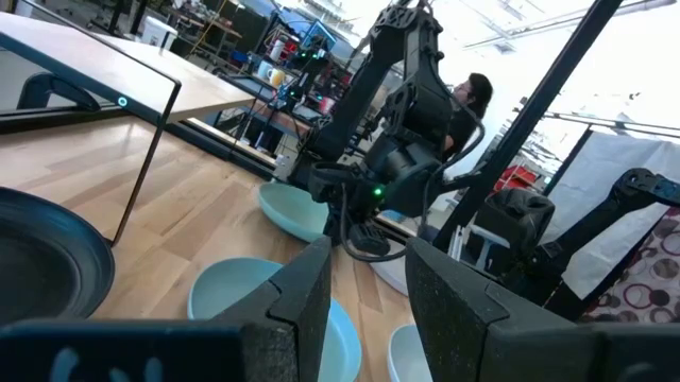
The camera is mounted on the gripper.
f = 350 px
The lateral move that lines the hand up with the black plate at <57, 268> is 24 cm to the left.
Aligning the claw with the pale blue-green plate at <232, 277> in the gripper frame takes 14 cm to the left and 17 cm down.
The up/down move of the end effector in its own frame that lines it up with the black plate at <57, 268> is 10 cm down.
